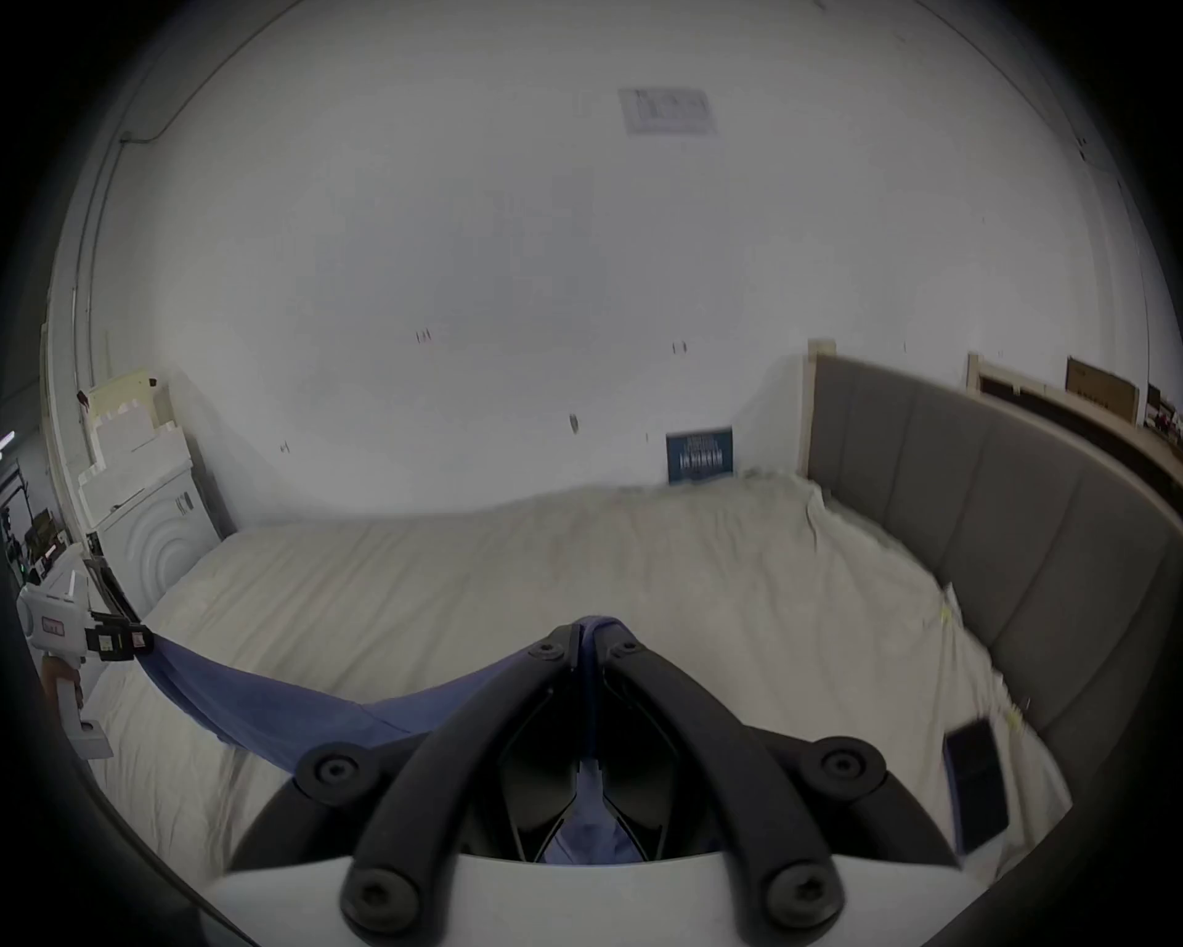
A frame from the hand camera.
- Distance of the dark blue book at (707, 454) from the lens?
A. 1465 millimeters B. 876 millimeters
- B
